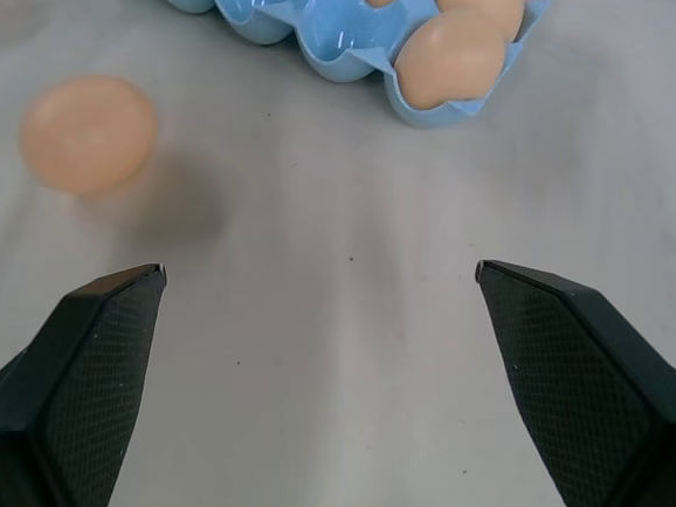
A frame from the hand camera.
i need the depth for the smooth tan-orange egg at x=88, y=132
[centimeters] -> 16.1 centimeters
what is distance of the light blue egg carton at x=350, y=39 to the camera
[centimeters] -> 22.5 centimeters
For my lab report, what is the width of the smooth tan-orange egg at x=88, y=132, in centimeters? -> 4.9 centimeters
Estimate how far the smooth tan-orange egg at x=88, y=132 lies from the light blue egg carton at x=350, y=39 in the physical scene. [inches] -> 5.2 inches
